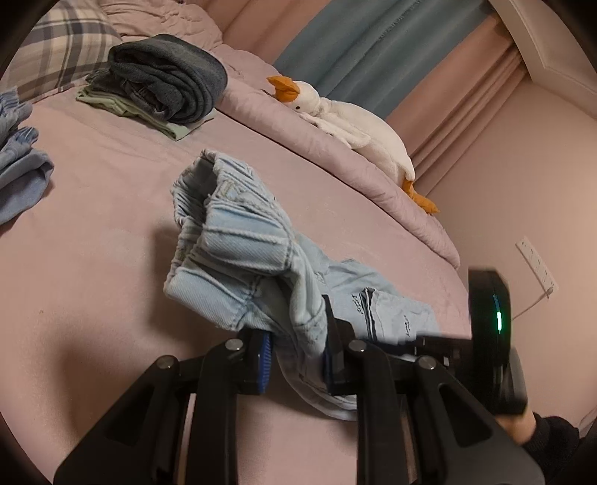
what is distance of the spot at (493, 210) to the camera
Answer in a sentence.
It's roughly 104.1cm from the lens.
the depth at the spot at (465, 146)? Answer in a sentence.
Its depth is about 126.1cm.
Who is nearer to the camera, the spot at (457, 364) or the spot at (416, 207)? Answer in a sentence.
I'd say the spot at (457, 364).
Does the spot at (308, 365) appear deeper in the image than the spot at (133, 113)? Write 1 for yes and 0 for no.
0
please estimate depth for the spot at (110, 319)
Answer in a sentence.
That's 10.1cm.
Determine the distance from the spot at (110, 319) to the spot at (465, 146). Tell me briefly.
Around 194.5cm.
